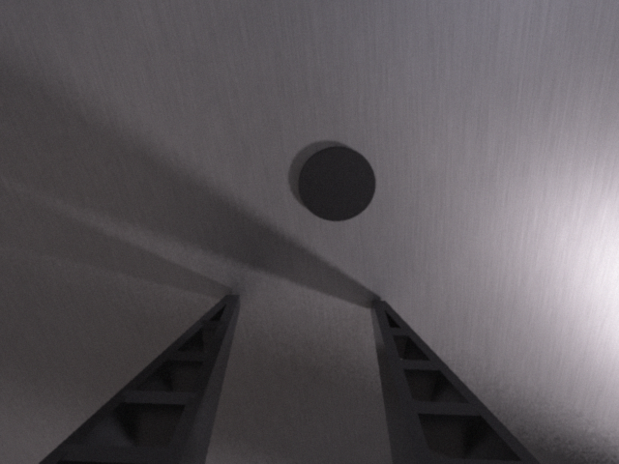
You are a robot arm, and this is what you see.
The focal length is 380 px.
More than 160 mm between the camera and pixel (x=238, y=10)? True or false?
false
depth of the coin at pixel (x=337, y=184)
11.4 cm or so.
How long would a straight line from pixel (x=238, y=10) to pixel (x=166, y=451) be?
About 10.3 cm.
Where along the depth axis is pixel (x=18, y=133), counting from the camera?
11.3 cm or so.
